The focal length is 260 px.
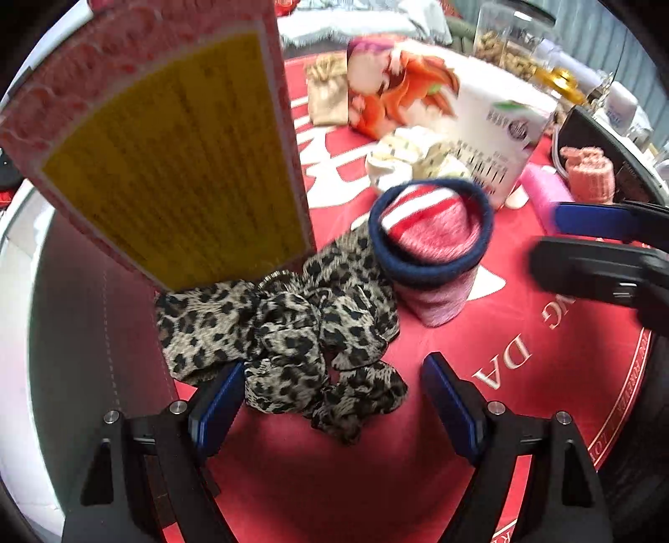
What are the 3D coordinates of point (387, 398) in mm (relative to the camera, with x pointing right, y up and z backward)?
(21, -46, -98)

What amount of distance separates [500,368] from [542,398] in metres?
0.039

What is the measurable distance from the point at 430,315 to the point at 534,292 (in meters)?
0.084

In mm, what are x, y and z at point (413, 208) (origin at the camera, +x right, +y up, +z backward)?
(26, 26, -82)

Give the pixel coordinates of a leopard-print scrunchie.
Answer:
[289, 334]

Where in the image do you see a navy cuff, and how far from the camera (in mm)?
(435, 247), 81 mm

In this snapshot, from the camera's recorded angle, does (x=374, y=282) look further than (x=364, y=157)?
No

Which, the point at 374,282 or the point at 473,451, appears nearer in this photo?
the point at 473,451

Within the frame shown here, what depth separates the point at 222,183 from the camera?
67 millimetres

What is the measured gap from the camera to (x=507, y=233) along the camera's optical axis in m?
0.146

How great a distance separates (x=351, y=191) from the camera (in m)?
0.162

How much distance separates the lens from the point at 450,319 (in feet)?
0.404

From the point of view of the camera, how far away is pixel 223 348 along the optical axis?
0.097m

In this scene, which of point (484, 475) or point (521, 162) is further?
point (521, 162)

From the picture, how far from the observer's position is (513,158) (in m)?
0.108

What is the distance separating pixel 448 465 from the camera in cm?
9.6

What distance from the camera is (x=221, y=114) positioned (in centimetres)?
4.8

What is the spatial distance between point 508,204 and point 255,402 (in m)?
0.206

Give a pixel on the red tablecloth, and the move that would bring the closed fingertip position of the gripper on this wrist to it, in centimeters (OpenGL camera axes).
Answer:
(522,376), offset (10.3, -1.5, 2.1)

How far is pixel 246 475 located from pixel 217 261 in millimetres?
105
